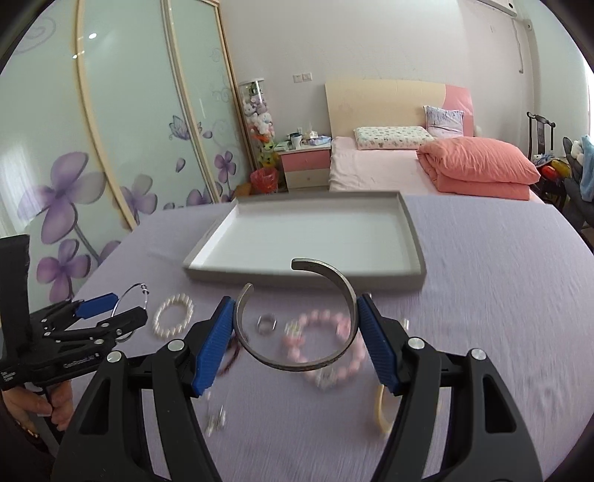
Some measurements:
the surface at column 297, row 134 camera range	201 cm
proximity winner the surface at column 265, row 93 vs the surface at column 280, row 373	The surface at column 280, row 373
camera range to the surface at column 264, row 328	24 cm
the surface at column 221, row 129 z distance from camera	175 cm
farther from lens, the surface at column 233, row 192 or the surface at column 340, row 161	The surface at column 233, row 192
